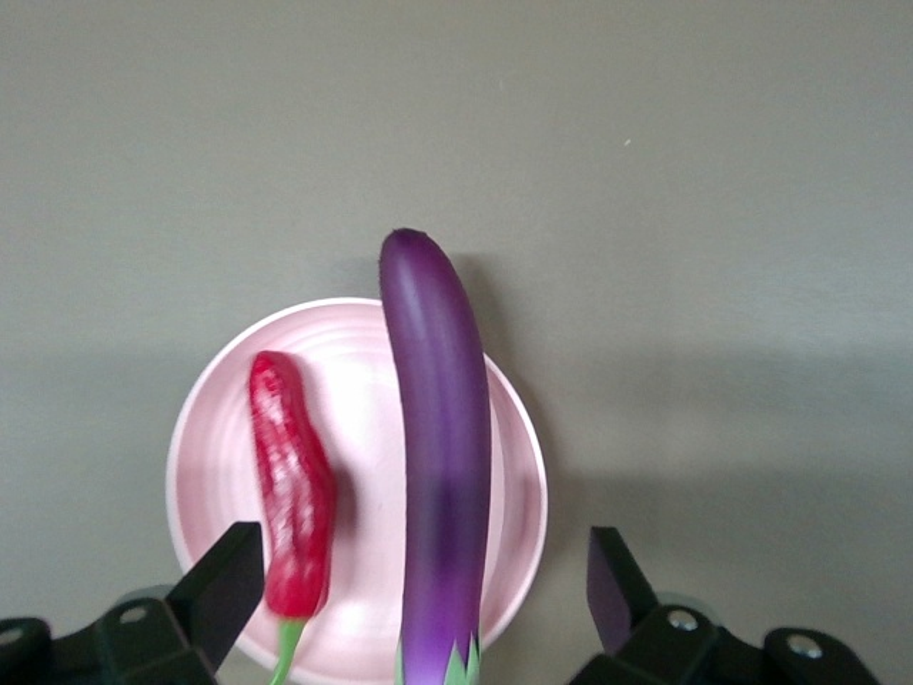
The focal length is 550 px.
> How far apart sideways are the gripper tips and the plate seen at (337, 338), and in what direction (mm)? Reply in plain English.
The arm's lateral step to align the jaws with the plate seen at (337, 338) is 54 mm left.
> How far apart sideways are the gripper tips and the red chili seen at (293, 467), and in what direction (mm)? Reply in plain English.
The arm's lateral step to align the jaws with the red chili seen at (293, 467) is 71 mm left.
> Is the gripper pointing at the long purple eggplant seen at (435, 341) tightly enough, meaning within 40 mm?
no
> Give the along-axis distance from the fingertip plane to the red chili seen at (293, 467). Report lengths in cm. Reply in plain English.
Along where the gripper points, the separation between its tips and the red chili seen at (293, 467) is 10 cm.
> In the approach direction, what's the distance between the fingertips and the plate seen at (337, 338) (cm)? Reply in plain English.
The plate seen at (337, 338) lies ahead of the gripper tips, along the gripper axis, by 13 cm.
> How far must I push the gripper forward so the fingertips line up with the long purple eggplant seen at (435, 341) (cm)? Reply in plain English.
In the pointing direction, the distance still to close between the jaws and the long purple eggplant seen at (435, 341) is 6 cm.
